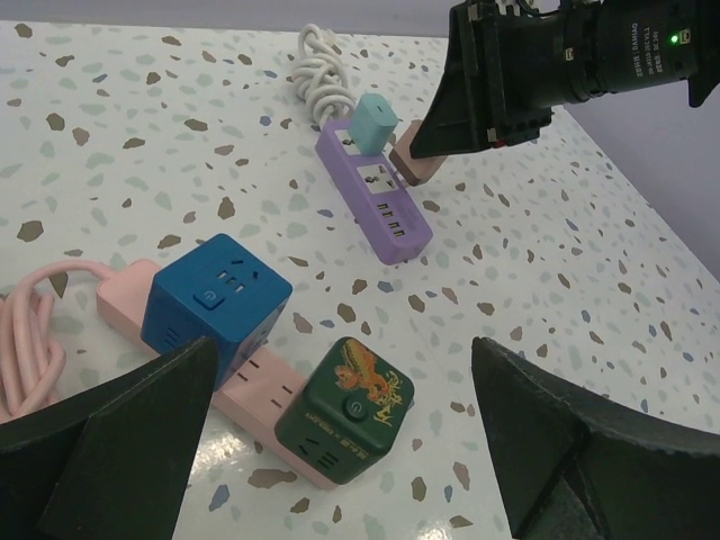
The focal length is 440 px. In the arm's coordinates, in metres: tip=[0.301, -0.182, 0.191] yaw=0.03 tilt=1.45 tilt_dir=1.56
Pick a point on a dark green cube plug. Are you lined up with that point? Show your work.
Dark green cube plug: pixel (341, 424)
Spot straight below the gripper: (261, 458)
Offset right in the picture ≈ 0.027 m
Offset up in the picture ≈ 0.001 m
Picture right, in the arm's axes = (cos(yaw), sin(yaw)) = (cos(0.03), sin(0.03)) = (1.000, 0.030)
Picture up, in the arm's axes = (-sin(yaw), cos(yaw)) = (-0.030, 1.000)
Move = offset right × picture right + offset up × picture up = 0.027 × (1.000, 0.030) + 0.001 × (-0.030, 1.000) = (0.027, 0.002) m
New position = tip + move = (0.301, -0.182) + (0.027, 0.002) = (0.328, -0.180) m
Length of the move = √(0.027² + 0.002²) = 0.027 m
Lined up (within 0.02 m)? 0.027 ≥ 0.02, so no
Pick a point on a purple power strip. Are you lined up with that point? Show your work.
Purple power strip: pixel (394, 224)
Spot straight below the gripper: (261, 458)
Offset right in the picture ≈ 0.090 m
Offset up in the picture ≈ 0.202 m
Picture right, in the arm's axes = (cos(yaw), sin(yaw)) = (cos(0.03), sin(0.03)) = (1.000, 0.030)
Picture up, in the arm's axes = (-sin(yaw), cos(yaw)) = (-0.030, 1.000)
Move = offset right × picture right + offset up × picture up = 0.090 × (1.000, 0.030) + 0.202 × (-0.030, 1.000) = (0.084, 0.205) m
New position = tip + move = (0.301, -0.182) + (0.084, 0.205) = (0.385, 0.023) m
Length of the move = √(0.084² + 0.205²) = 0.222 m
Lined up (within 0.02 m)? 0.222 ≥ 0.02, so no
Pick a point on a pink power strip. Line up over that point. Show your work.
Pink power strip: pixel (255, 396)
Spot straight below the gripper: (261, 458)
Offset right in the picture ≈ -0.012 m
Offset up in the picture ≈ 0.030 m
Picture right, in the arm's axes = (cos(yaw), sin(yaw)) = (cos(0.03), sin(0.03)) = (1.000, 0.030)
Picture up, in the arm's axes = (-sin(yaw), cos(yaw)) = (-0.030, 1.000)
Move = offset right × picture right + offset up × picture up = -0.012 × (1.000, 0.030) + 0.030 × (-0.030, 1.000) = (-0.013, 0.030) m
New position = tip + move = (0.301, -0.182) + (-0.013, 0.030) = (0.288, -0.152) m
Length of the move = √((-0.013)² + 0.030²) = 0.033 m
Lined up before the move (within 0.02 m)? 0.033 ≥ 0.02, so no
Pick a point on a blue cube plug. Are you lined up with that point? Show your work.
Blue cube plug: pixel (374, 120)
Spot straight below the gripper: (261, 458)
Offset right in the picture ≈ 0.055 m
Offset up in the picture ≈ 0.282 m
Picture right, in the arm's axes = (cos(yaw), sin(yaw)) = (cos(0.03), sin(0.03)) = (1.000, 0.030)
Picture up, in the arm's axes = (-sin(yaw), cos(yaw)) = (-0.030, 1.000)
Move = offset right × picture right + offset up × picture up = 0.055 × (1.000, 0.030) + 0.282 × (-0.030, 1.000) = (0.047, 0.284) m
New position = tip + move = (0.301, -0.182) + (0.047, 0.284) = (0.348, 0.102) m
Length of the move = √(0.047² + 0.284²) = 0.288 m
Lined up (within 0.02 m)? 0.288 ≥ 0.02, so no
